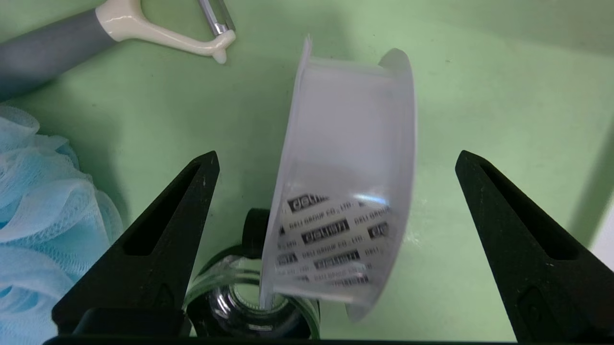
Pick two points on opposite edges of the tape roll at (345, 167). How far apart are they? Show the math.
True size ≈ 3.7 cm
Edge pixels: (278, 169), (411, 192)
Apparent size = √((411 - 278)² + (192 - 169)²) = 135 px
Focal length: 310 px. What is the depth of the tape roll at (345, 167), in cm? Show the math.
Depth = focal length × true size / apparent size = 310 × 3.7 / 135 = 8.5 cm
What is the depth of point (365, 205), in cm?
8.6
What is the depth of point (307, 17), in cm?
17.4
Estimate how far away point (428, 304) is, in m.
0.208
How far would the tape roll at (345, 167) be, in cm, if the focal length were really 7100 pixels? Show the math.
Depth = focal length × true size / apparent size = 7100 × 3.7 / 135 = 194.6 cm
